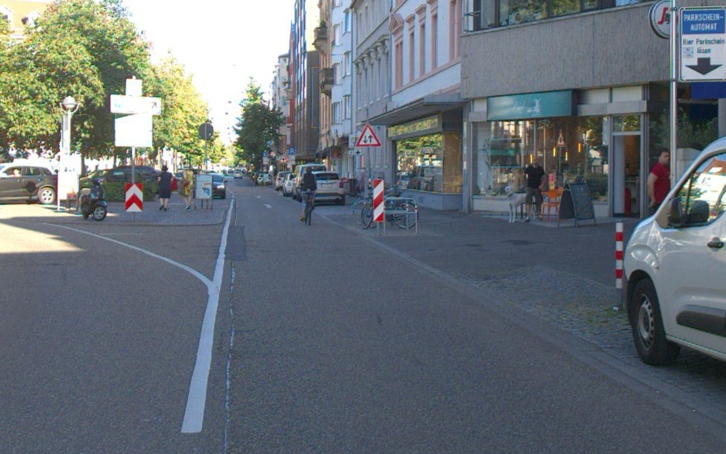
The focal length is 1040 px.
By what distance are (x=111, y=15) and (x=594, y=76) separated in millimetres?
38092

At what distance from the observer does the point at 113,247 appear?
65.2 ft

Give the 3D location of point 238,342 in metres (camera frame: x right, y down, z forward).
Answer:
(-1.11, 0.97, 9.30)

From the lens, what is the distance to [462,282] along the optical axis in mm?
14472

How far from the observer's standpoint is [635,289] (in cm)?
889

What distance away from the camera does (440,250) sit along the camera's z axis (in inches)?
778

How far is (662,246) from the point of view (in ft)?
27.0

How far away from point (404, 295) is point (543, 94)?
63.0ft

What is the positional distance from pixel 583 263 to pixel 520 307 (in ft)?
17.4

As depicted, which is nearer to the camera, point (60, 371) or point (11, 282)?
point (60, 371)

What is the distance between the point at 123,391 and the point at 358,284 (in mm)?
6899

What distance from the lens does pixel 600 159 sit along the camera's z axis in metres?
29.4

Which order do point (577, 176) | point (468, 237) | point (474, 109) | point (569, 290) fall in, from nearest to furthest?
point (569, 290), point (468, 237), point (577, 176), point (474, 109)

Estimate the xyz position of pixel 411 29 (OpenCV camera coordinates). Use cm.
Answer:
(218, -840, 4627)

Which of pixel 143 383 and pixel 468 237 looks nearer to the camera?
pixel 143 383

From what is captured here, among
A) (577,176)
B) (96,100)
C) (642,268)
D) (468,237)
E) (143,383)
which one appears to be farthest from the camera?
(96,100)

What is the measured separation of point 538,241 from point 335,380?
44.8 feet

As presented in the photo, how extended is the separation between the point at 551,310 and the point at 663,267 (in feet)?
10.7

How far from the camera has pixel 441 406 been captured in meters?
6.83

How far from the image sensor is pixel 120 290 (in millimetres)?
12932

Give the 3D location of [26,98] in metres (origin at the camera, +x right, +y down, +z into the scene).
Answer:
(-16.75, -6.09, 50.92)

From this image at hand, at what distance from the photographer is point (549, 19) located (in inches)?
1196
